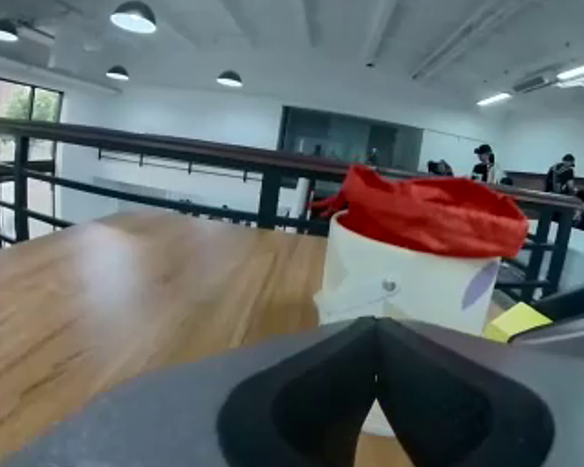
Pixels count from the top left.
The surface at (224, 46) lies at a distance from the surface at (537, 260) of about 7.27m.
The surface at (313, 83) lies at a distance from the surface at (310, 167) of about 5.80m.
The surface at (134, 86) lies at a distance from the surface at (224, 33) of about 2.67m.
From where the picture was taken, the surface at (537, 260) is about 1.03m away.
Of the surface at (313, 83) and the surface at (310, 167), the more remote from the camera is the surface at (313, 83).
